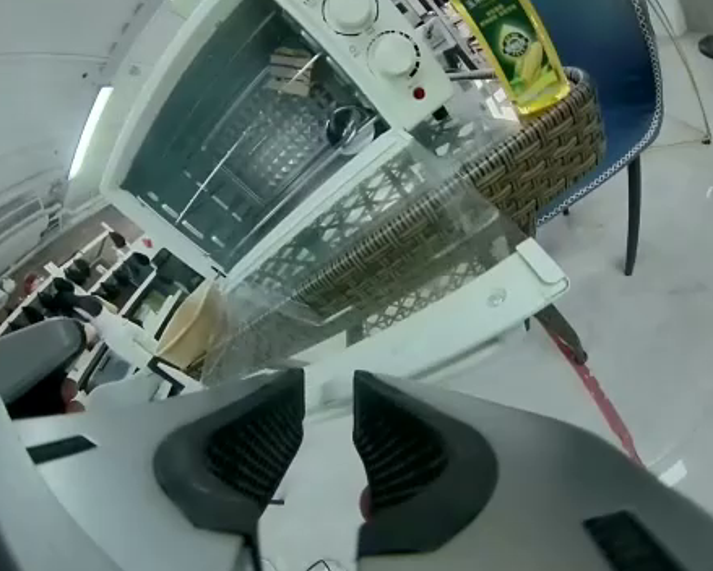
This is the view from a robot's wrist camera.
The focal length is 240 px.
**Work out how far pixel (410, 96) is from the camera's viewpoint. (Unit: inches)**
It's roughly 8.0 in from the lens.

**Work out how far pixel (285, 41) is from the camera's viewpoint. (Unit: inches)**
It's roughly 10.0 in from the lens.

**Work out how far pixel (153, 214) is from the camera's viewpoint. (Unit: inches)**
It's roughly 10.8 in from the lens.

